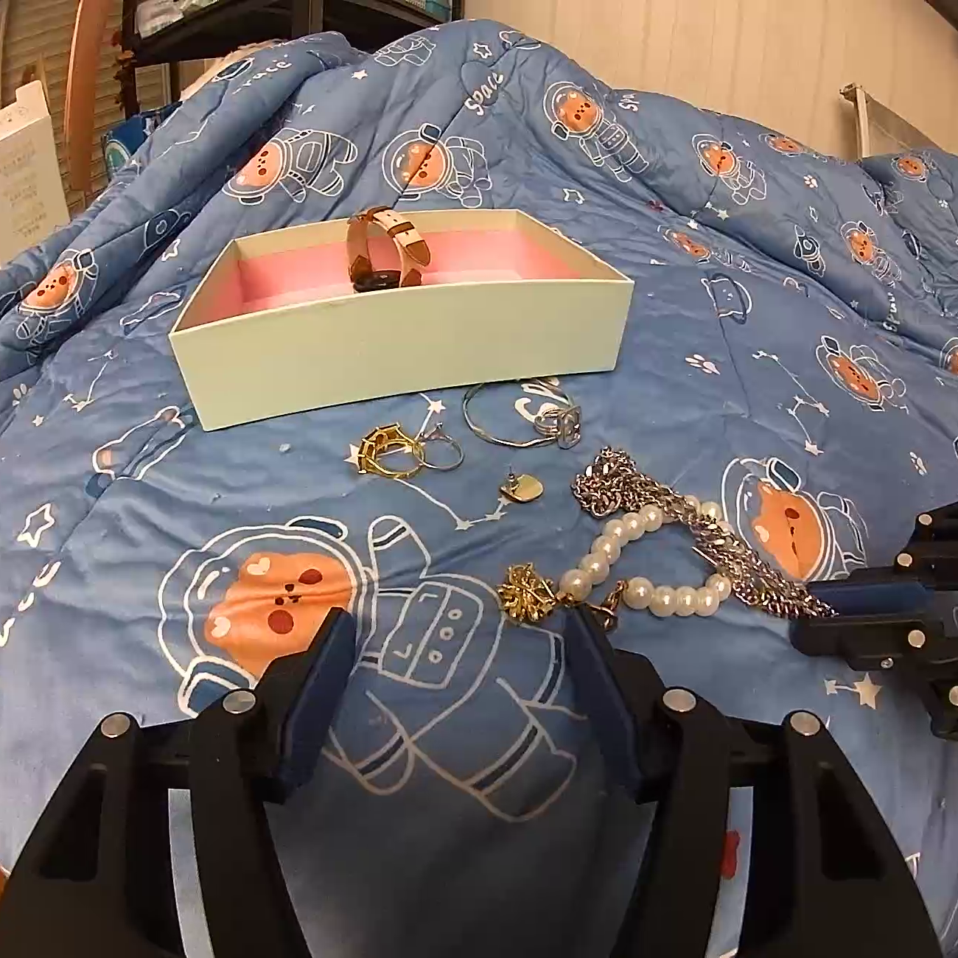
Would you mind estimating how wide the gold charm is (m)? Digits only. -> 0.017
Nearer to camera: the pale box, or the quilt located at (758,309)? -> pale box
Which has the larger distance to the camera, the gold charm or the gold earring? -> gold earring
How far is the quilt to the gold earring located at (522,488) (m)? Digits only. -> 0.287
